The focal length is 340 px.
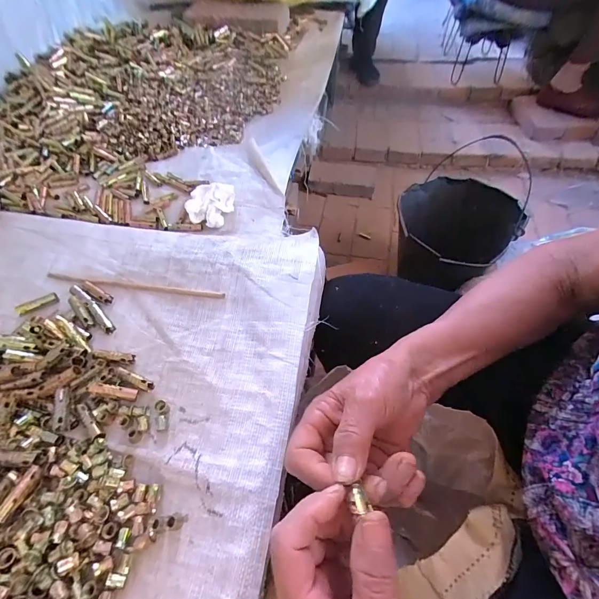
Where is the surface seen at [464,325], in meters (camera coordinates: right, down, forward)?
(0.151, 0.024, 0.313)

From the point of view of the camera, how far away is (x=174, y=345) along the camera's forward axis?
0.357m

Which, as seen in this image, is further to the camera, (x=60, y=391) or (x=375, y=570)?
(x=60, y=391)

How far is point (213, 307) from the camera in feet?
1.241

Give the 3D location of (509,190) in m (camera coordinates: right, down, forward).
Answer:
(0.871, -0.453, 1.420)

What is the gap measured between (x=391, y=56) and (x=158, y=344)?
215.7 cm

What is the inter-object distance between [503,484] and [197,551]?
1.010ft

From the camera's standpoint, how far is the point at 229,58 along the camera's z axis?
0.669 metres

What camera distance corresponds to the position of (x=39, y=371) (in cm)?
32.2

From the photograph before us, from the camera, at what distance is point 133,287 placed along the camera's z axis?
0.393 metres

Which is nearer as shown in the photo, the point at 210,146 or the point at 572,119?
the point at 210,146

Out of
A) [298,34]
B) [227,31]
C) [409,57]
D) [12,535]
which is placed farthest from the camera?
[409,57]

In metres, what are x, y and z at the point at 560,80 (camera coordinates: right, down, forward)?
(1.222, -1.025, 1.605)

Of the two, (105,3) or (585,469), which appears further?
(105,3)

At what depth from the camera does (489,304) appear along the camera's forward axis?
1.060 feet

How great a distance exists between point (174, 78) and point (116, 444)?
0.669m

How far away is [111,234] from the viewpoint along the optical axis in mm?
441

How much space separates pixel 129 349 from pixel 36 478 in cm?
12.5

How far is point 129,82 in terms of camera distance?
2.074 ft

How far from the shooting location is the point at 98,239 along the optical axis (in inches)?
17.18

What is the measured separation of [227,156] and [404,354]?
0.403 metres

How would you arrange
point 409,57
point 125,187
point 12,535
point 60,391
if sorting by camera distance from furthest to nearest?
point 409,57 → point 125,187 → point 60,391 → point 12,535

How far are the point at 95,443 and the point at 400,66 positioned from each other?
2258 millimetres
